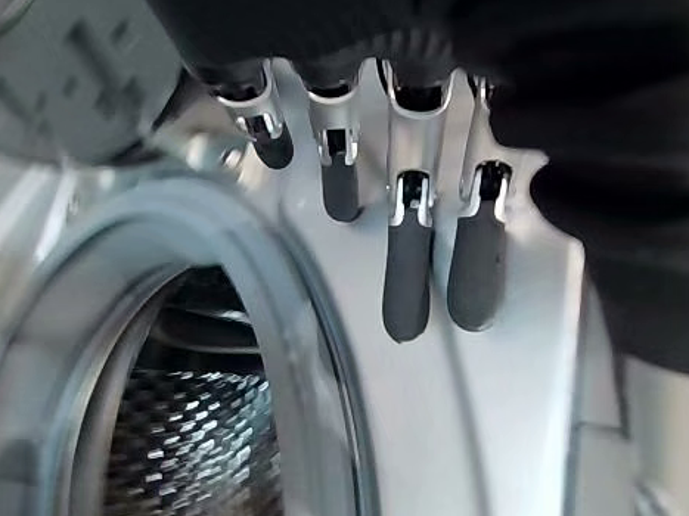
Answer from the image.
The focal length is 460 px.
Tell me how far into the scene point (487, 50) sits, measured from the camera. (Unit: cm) Along the camera's viewing axis, point (487, 50) is 6.5 cm out.
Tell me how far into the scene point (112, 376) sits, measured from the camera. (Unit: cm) Along the camera's viewing axis, point (112, 376) is 43.5 cm out.
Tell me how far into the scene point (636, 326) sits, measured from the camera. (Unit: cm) Along the camera's viewing axis, point (636, 326) is 7.1 cm out.
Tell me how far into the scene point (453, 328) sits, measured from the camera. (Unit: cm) Along the camera's viewing axis, point (453, 328) is 16.3 cm out.
